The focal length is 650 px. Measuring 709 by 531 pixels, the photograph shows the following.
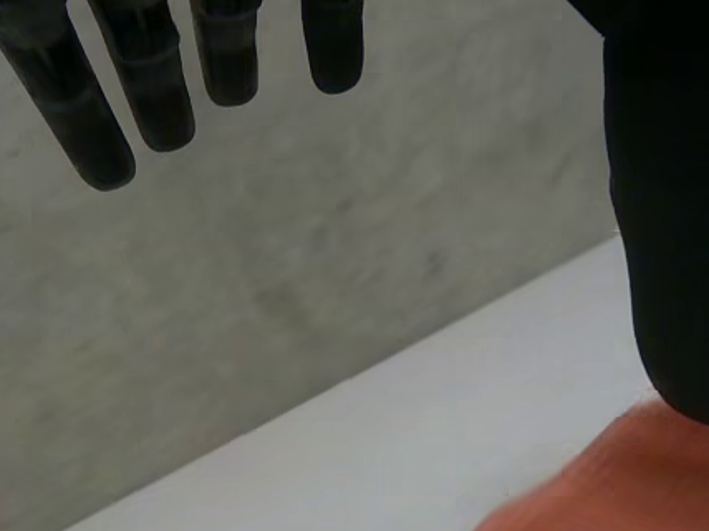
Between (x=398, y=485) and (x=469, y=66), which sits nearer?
(x=398, y=485)

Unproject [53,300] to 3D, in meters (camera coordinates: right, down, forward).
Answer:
(-0.265, 0.031, 0.569)

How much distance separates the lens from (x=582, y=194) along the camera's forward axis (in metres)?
0.82

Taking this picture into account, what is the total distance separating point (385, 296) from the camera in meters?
0.70

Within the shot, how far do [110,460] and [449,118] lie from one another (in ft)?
1.65

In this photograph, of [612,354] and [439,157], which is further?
[439,157]

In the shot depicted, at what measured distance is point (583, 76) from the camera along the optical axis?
32.35 inches

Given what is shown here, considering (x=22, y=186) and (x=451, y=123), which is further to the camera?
(x=451, y=123)

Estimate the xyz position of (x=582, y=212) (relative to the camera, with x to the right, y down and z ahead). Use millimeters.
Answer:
(284, -65, 820)

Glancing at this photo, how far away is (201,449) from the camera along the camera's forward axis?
618 millimetres

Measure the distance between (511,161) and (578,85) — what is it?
0.14 metres

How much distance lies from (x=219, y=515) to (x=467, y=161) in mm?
472

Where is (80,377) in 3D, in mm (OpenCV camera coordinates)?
(-247, 101, 576)

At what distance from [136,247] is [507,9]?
1.646 ft

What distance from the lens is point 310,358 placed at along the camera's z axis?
0.67 meters

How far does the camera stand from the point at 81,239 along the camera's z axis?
0.58 meters

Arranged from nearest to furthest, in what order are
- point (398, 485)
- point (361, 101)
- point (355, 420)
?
point (398, 485)
point (355, 420)
point (361, 101)

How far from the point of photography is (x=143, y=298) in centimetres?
60.1

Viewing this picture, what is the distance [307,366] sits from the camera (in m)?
0.67

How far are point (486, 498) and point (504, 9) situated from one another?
601 mm

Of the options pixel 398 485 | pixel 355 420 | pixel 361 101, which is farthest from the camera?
pixel 361 101

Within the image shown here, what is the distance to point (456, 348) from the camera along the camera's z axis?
0.64 metres

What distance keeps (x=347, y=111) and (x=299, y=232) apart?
0.14m
